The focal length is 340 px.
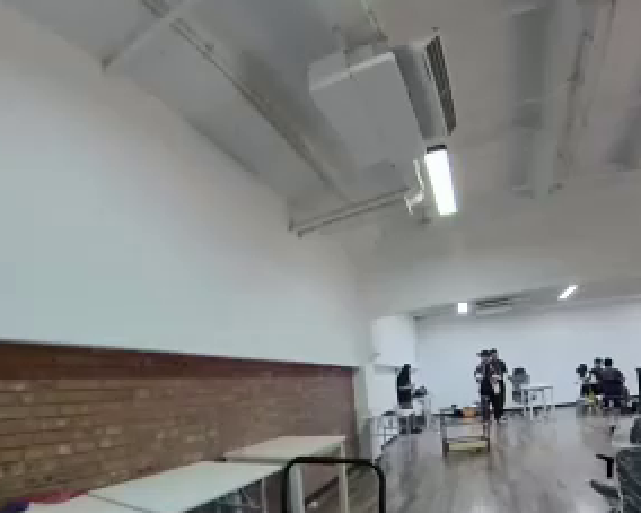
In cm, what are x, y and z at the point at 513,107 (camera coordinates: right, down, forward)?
(177.8, -147.1, 311.1)

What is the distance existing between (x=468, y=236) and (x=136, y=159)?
3964mm

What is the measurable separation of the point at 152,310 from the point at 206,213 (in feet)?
2.94

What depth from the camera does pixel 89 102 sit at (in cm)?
166.5

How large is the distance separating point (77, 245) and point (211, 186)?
122.1 cm

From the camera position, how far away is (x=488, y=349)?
5.64 metres

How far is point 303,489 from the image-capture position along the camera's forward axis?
266.6cm

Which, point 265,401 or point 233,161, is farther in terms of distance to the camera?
point 233,161

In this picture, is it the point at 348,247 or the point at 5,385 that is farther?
the point at 348,247

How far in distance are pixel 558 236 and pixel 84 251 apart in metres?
4.79

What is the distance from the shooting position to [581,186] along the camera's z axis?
158.87 inches

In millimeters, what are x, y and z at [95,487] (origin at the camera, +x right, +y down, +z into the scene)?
(-1040, 991, 1109)

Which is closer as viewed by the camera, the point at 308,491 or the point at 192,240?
the point at 192,240

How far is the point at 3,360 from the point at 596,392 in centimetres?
759.9

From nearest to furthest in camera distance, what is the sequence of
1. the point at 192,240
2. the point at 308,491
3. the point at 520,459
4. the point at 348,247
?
1. the point at 192,240
2. the point at 308,491
3. the point at 520,459
4. the point at 348,247

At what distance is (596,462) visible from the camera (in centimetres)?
280.5

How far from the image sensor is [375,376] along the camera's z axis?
491.6 centimetres

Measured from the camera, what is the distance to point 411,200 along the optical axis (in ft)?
10.59

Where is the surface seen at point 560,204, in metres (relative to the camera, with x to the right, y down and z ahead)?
(3.018, -0.815, 4.094)

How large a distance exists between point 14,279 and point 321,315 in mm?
2923

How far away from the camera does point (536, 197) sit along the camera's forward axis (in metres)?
4.26

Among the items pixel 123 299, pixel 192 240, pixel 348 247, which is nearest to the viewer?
pixel 123 299

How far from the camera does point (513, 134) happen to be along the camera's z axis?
3.45 m
